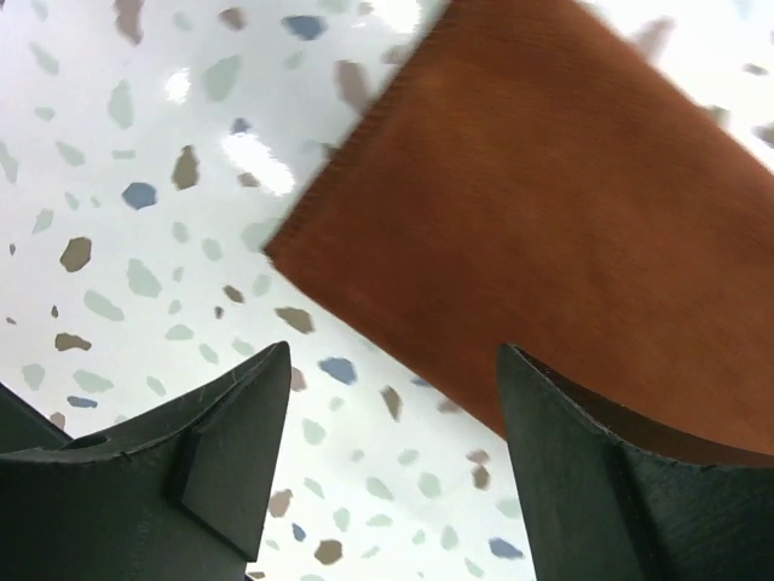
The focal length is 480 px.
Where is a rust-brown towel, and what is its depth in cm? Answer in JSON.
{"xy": [530, 194], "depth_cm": 18.6}
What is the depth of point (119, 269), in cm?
22.5
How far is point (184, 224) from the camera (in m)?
0.216
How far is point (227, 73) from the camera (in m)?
0.195
